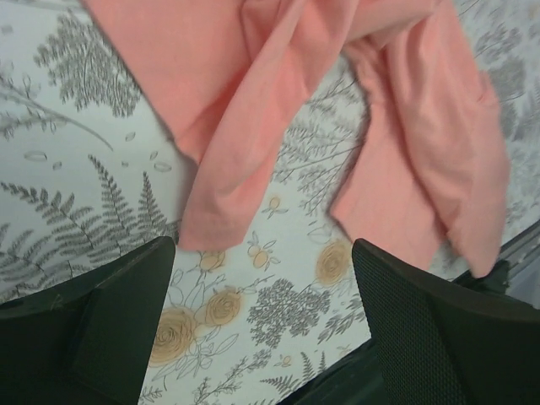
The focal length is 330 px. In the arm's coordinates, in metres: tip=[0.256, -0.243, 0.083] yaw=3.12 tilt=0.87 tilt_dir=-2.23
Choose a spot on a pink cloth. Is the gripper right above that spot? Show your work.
Pink cloth: at (225, 69)
Spot straight below the gripper: (204, 218)
Gap right in the picture ≈ 0.018 m
Gap up in the picture ≈ 0.085 m
Picture right, in the arm's axes = (cos(yaw), sin(yaw)) = (cos(3.12), sin(3.12)) = (-1.000, 0.022)
Picture up, in the arm's axes = (-sin(yaw), cos(yaw)) = (-0.022, -1.000)
Move = gap right × picture right + gap up × picture up = 0.018 × (-1.000, 0.022) + 0.085 × (-0.022, -1.000) = (-0.020, -0.085) m
Target = tip + move = (0.256, -0.243) + (-0.020, -0.085) = (0.236, -0.328) m
Distance to move = √((-0.020)² + (-0.085)²) = 0.087 m
Lined up (within 0.02 m)? 0.087 ≥ 0.02, so no
